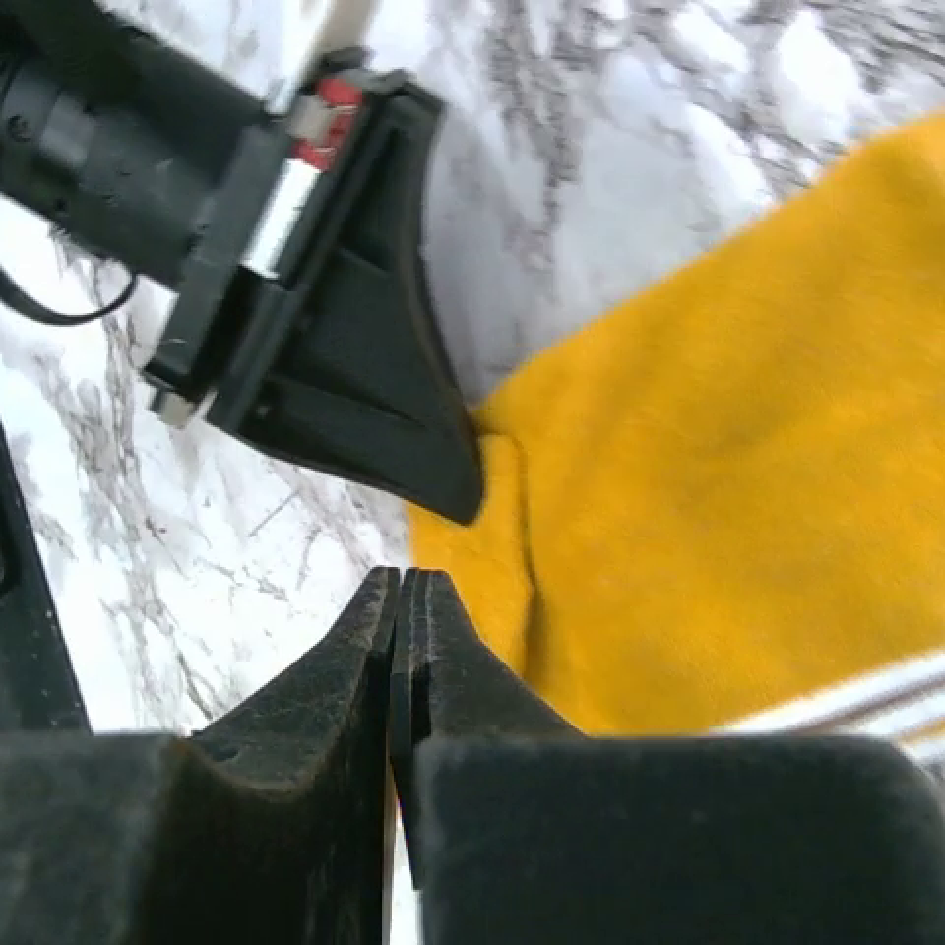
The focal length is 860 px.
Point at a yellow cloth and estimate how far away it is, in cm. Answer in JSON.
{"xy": [918, 418], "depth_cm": 20.2}
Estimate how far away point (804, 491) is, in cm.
21.4
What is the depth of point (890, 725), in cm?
20.8
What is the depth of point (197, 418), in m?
0.352
